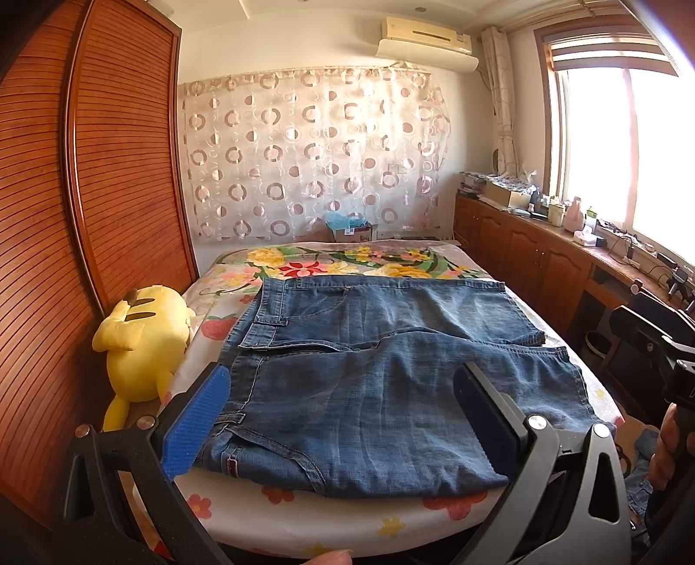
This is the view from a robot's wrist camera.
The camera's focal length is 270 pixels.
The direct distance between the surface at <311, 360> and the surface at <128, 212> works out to 892 mm.
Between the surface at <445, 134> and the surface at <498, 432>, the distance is 2431 mm.
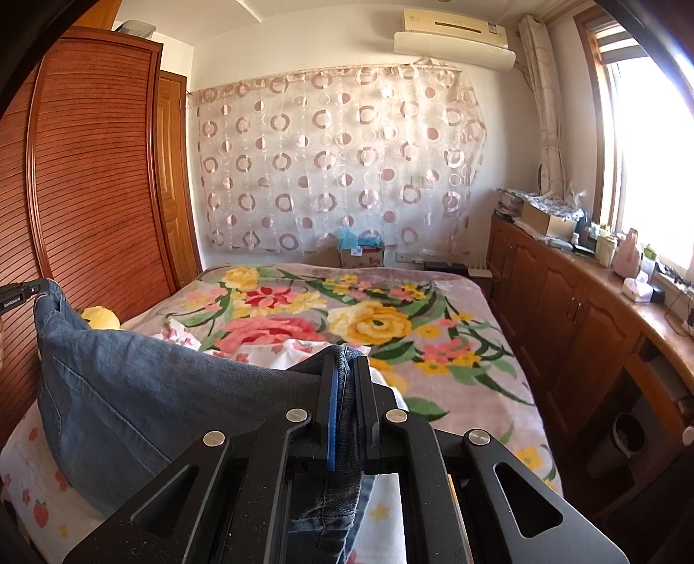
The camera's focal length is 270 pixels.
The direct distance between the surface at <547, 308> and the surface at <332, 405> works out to 1443 mm.
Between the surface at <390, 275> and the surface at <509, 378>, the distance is 793 mm.
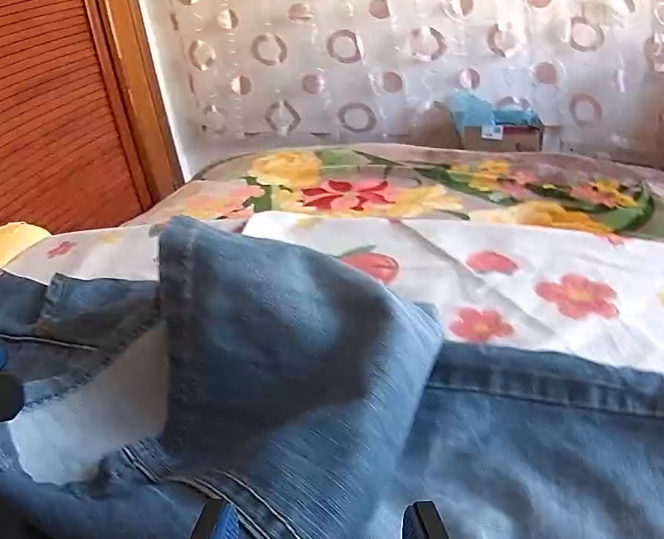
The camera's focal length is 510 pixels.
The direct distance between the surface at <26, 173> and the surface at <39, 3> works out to 438 mm.
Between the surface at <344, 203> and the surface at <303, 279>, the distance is 972 mm.
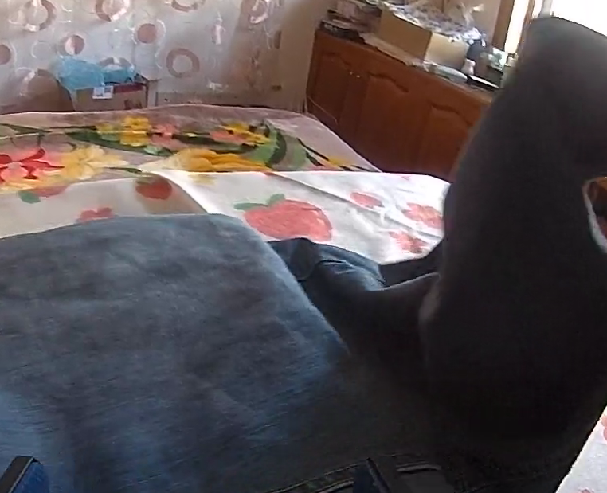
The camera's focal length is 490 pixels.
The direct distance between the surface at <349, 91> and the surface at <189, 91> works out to 693 mm.
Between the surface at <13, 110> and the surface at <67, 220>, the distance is 1771 mm.
